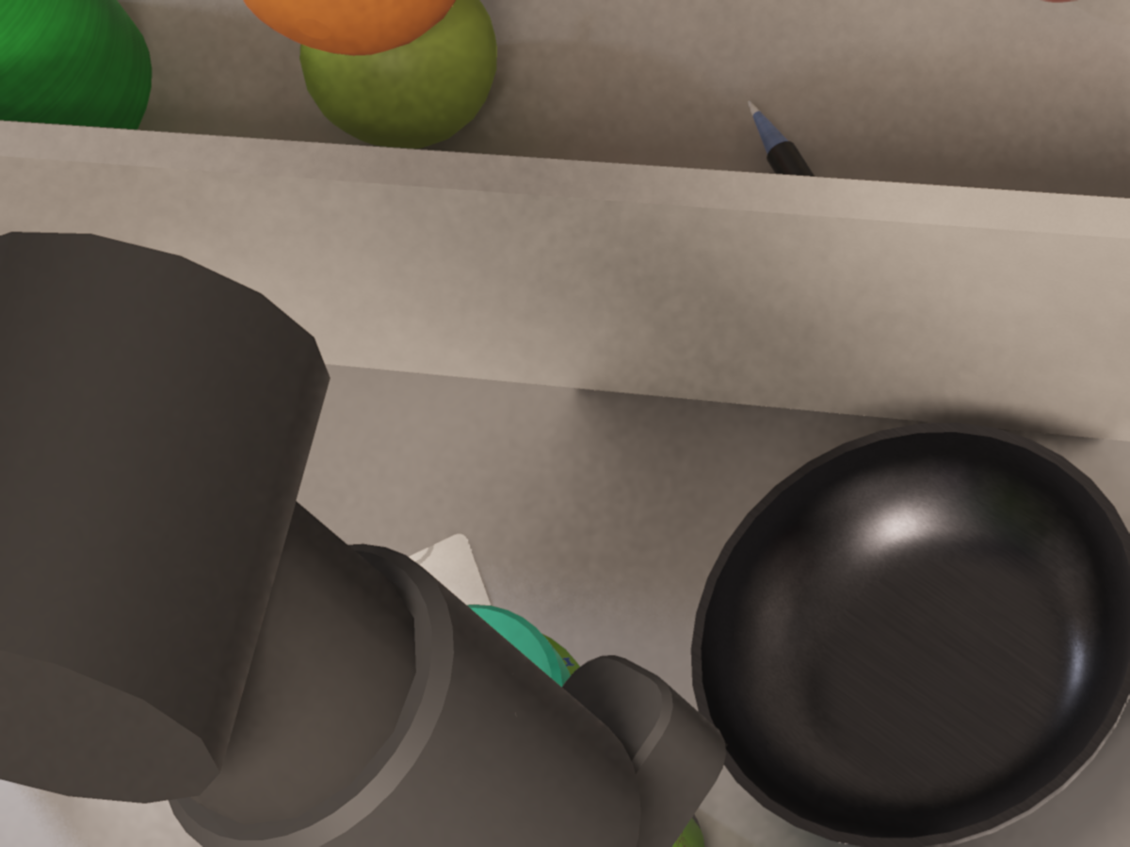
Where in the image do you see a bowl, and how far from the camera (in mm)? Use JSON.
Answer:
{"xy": [917, 636], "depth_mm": 1074}

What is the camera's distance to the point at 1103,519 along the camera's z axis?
1045 mm

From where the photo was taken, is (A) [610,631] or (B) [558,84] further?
(B) [558,84]

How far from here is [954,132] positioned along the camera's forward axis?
1153mm

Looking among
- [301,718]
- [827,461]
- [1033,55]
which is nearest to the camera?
[301,718]

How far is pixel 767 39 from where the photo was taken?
1193 mm

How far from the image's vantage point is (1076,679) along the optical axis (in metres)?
1.048

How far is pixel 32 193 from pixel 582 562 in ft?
0.660

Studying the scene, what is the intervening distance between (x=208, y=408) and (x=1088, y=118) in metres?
0.529

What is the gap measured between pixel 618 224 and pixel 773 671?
0.451 ft

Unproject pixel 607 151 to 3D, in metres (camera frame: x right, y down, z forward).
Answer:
(0.014, -0.087, 1.194)

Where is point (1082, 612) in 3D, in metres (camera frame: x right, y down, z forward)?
(0.146, 0.053, 1.056)

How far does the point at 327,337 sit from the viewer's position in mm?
1175

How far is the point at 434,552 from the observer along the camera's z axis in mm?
1146

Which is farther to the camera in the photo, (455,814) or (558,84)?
(558,84)

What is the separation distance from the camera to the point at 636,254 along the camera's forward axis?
3.490 feet

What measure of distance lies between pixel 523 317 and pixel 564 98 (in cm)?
11.4

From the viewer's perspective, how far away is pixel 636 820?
773mm
